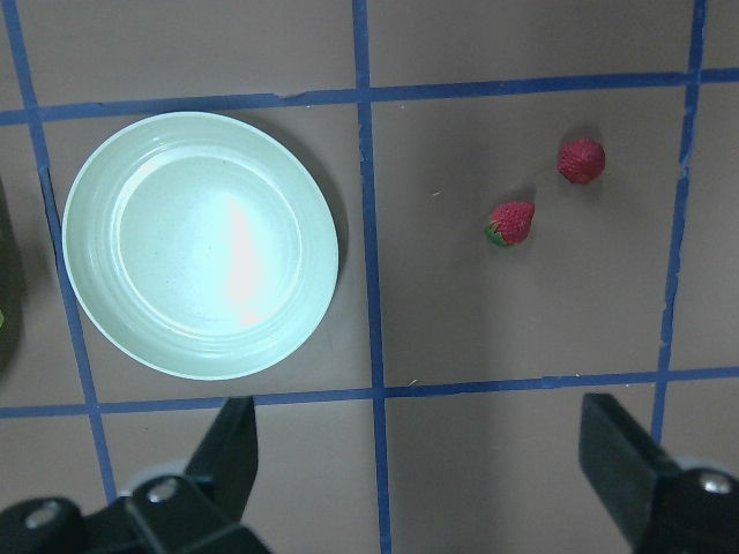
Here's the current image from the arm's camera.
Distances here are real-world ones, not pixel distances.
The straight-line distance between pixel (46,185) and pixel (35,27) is 11.0 cm.
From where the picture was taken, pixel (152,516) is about 9.1 cm away.
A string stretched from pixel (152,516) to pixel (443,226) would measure 34.9 cm.
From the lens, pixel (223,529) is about 8.1 cm away.
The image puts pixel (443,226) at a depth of 42.0 cm.
